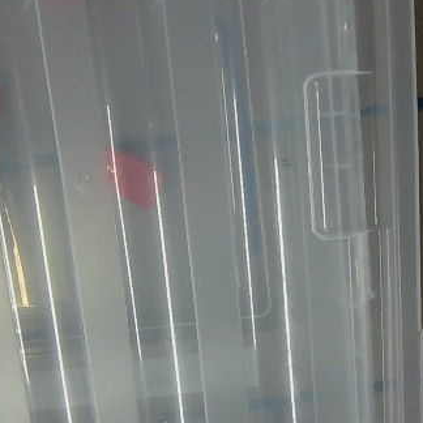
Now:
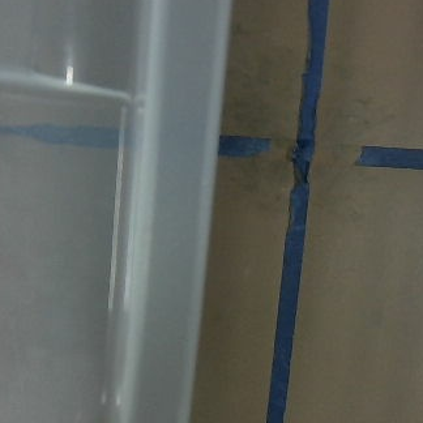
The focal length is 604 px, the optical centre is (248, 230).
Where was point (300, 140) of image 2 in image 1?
out of view
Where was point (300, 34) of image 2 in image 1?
out of view
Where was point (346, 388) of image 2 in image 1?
out of view
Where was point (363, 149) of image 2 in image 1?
out of view
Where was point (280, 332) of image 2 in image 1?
out of view
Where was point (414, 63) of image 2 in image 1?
out of view
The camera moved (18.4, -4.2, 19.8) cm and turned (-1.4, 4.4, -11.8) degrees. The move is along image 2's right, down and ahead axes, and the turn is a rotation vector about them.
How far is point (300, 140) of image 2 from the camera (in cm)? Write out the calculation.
Match in image 1: out of view, so can't triangulate
Depth ≈ 30.3 cm
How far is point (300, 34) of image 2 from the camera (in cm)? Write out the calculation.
Match in image 1: out of view, so can't triangulate
Depth ≈ 29.1 cm
